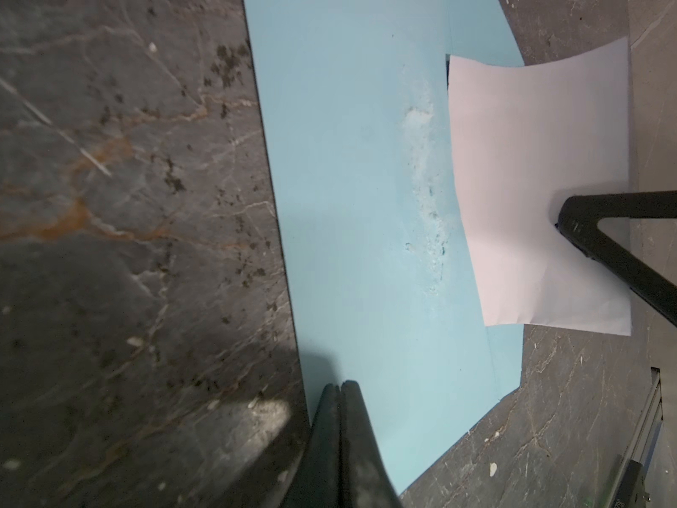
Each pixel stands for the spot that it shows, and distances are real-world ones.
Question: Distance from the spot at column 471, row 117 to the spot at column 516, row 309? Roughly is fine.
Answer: 97 mm

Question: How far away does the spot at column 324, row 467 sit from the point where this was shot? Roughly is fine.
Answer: 68 mm

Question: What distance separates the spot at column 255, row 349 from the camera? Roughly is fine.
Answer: 85 mm

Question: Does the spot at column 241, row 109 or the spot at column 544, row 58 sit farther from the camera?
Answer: the spot at column 544, row 58

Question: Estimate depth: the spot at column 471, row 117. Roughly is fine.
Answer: 141 mm

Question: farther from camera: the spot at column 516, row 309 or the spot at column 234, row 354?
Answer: the spot at column 516, row 309

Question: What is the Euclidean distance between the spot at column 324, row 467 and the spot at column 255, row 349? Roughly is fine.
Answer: 34 mm

